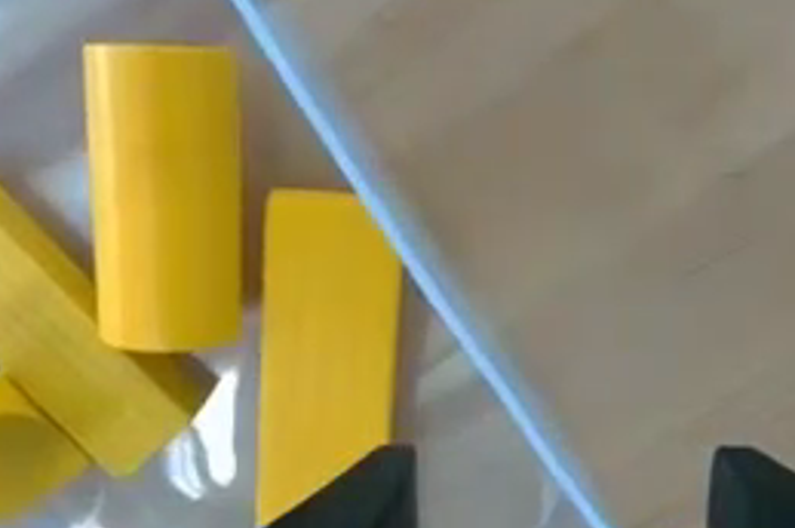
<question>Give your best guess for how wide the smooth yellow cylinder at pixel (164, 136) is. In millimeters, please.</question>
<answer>29</answer>
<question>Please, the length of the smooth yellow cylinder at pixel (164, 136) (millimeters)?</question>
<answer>60</answer>
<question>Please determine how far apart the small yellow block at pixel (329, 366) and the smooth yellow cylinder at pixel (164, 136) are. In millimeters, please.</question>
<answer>59</answer>
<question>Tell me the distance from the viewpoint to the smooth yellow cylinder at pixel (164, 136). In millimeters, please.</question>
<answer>195</answer>
